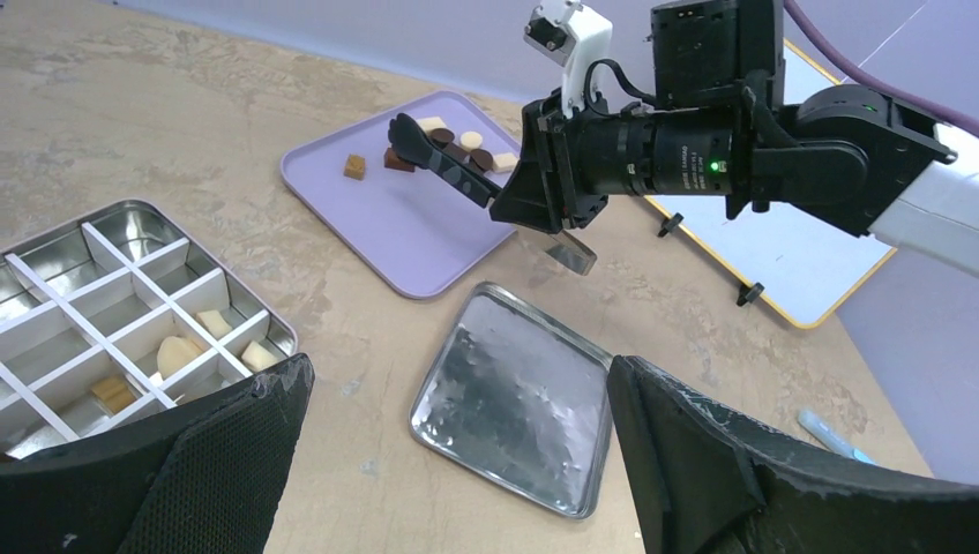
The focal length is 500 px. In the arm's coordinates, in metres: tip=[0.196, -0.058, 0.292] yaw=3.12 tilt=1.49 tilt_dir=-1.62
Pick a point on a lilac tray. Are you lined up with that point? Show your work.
Lilac tray: at (419, 233)
Where the gripper would land if lowered straight down: (335, 535)
Offset right in the picture ≈ 0.031 m
Offset up in the picture ≈ 0.300 m
Picture right, in the arm's axes = (cos(yaw), sin(yaw)) = (cos(3.12), sin(3.12)) = (-1.000, 0.022)
Picture up, in the arm's axes = (-sin(yaw), cos(yaw)) = (-0.022, -1.000)
Move = offset right × picture right + offset up × picture up = 0.031 × (-1.000, 0.022) + 0.300 × (-0.022, -1.000) = (-0.038, -0.299) m
New position = tip + move = (0.196, -0.058) + (-0.038, -0.299) = (0.158, -0.357) m
Distance to move = √((-0.038)² + (-0.299)²) = 0.301 m
Lined up (within 0.02 m)? 0.301 ≥ 0.02, so no
